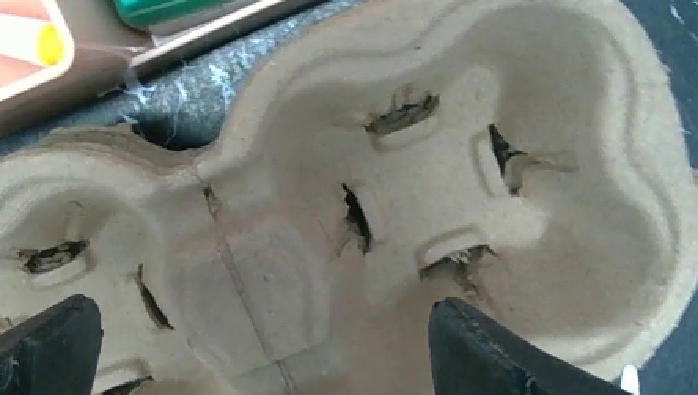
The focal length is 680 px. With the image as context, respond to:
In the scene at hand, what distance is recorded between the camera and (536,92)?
0.18 m

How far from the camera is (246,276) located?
0.524 feet

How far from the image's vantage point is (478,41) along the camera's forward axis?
16.8cm

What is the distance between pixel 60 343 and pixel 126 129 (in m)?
0.08

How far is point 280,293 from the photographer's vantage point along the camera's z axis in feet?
0.53

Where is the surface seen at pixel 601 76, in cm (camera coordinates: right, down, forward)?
(5.7, -2.7, 16.0)

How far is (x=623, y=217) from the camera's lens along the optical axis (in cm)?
16.6

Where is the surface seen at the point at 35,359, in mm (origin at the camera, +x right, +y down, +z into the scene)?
(-51, 27, 107)

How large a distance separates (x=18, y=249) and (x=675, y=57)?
0.21 metres

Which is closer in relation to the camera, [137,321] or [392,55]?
[392,55]

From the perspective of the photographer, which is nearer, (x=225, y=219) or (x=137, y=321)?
(x=225, y=219)

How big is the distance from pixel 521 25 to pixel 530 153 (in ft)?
0.13

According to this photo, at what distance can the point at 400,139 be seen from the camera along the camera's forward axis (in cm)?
19.5

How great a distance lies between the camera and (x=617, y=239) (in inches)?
6.62

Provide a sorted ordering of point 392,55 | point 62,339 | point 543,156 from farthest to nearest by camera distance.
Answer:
point 543,156 → point 392,55 → point 62,339

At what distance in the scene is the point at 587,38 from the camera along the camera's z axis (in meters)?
0.16

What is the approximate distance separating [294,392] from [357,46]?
0.09 meters

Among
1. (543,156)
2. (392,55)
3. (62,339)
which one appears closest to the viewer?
(62,339)

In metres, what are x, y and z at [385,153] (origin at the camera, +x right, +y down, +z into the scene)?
(0.010, -0.012, 0.197)

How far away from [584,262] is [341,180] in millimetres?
68

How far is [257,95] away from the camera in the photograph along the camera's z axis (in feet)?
0.50

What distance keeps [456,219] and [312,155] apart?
4.8cm

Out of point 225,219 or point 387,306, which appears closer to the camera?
point 225,219
